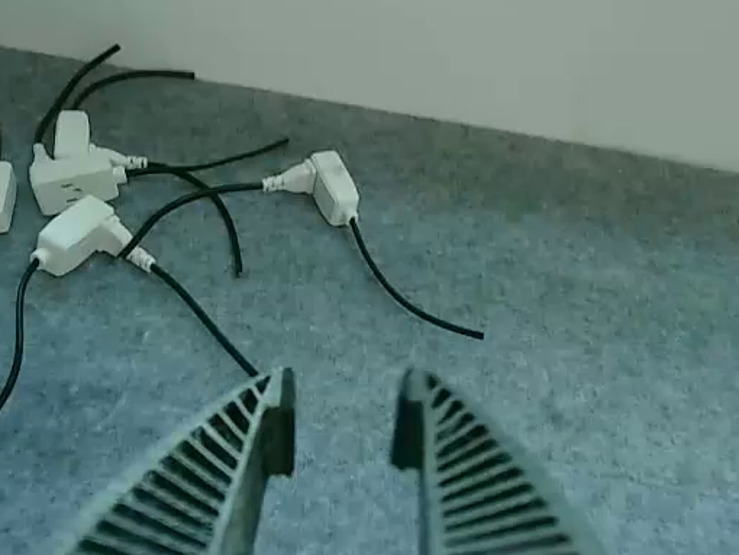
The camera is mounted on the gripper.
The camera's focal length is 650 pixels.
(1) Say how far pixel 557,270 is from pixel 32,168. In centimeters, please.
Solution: 34.1 centimeters.
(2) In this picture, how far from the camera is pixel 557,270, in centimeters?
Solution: 44.4 centimeters.
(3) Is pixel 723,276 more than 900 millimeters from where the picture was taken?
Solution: No.
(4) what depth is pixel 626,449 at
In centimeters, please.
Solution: 37.4 centimeters.
